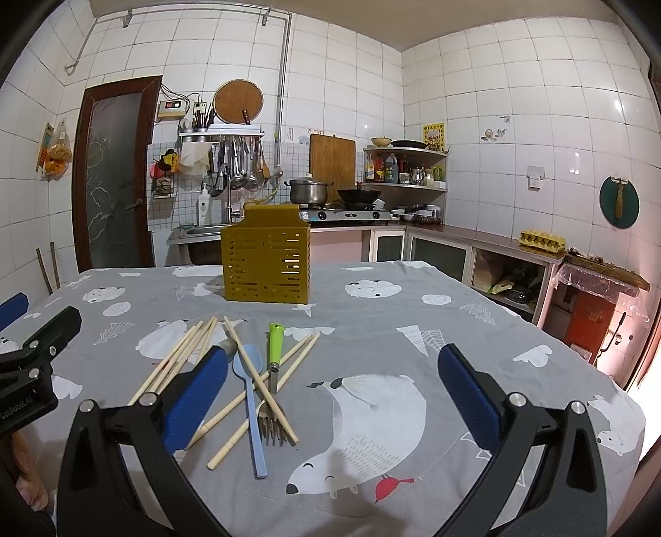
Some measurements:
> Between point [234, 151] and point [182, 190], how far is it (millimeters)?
431 mm
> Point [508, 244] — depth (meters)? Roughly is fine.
1.21 m
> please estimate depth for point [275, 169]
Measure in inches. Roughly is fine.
66 in
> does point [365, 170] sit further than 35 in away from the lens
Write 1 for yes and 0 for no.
1
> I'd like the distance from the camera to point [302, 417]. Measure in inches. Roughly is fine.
8 in
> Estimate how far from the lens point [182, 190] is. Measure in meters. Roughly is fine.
1.43 m
